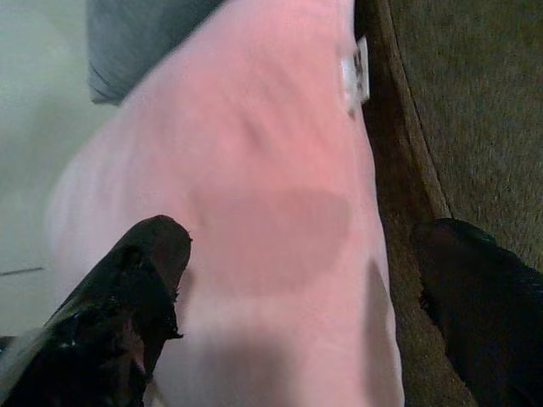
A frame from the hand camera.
<question>Tell me the distance from the viewpoint to pixel (476, 122). I need it in centimeters.</question>
<answer>15.4 cm</answer>
<question>Depth reading at pixel (460, 176)? I need it in centimeters.</question>
<answer>15.7 cm</answer>
<question>Would you say pixel (80, 354) lies more than 10 cm from where the camera is?</question>
<answer>No</answer>
<question>Say how far pixel (179, 174) is from pixel (389, 131). I need it in centimeters.</question>
<answer>10.5 cm</answer>
<question>how far pixel (460, 176) from pixel (476, 122)
I need it in centimeters.</question>
<answer>2.5 cm</answer>
<question>What's the camera's distance to pixel (389, 131)? I need it in centimeters.</question>
<answer>17.2 cm</answer>
<question>9 cm: is pixel (400, 127) farther than that from the camera?</question>
<answer>Yes</answer>
